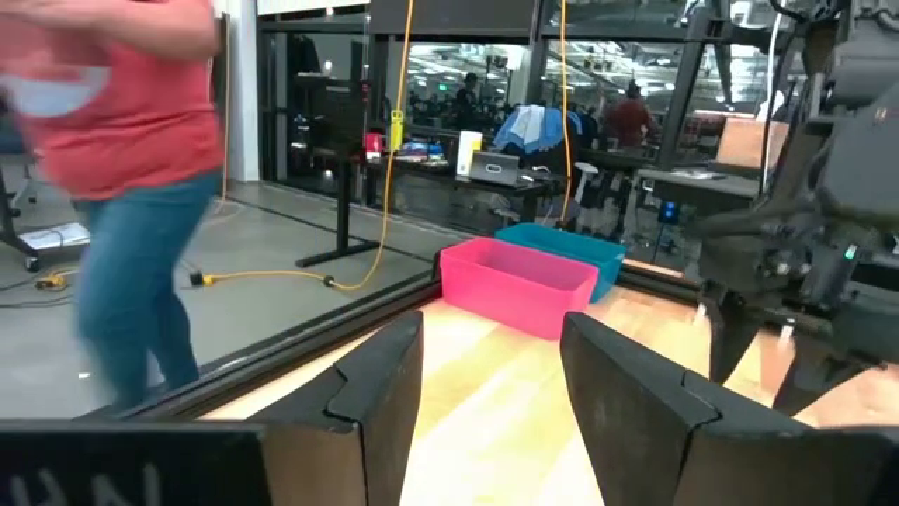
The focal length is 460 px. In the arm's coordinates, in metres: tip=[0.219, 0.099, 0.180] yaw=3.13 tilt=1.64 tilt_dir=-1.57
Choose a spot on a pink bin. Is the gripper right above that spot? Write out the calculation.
Pink bin: at (513, 283)
Where the gripper would land: below the picture
Error right in the picture ~ 0.077 m
Error up in the picture ~ 0.415 m
Picture right, in the arm's axes = (cos(yaw), sin(yaw)) = (cos(3.13), sin(3.13)) = (-1.000, 0.012)
Picture up, in the arm's axes = (-sin(yaw), cos(yaw)) = (-0.012, -1.000)
Move = error right * picture right + error up * picture up = 0.077 * (-1.000, 0.012) + 0.415 * (-0.012, -1.000) = (-0.082, -0.414) m
Target = tip + move = (0.219, 0.099) + (-0.082, -0.414) = (0.137, -0.315) m
Length of the move = sqrt((-0.082)**2 + (-0.414)**2) = 0.422 m
Lined up (within 0.02 m)? 0.422 >= 0.02, so no
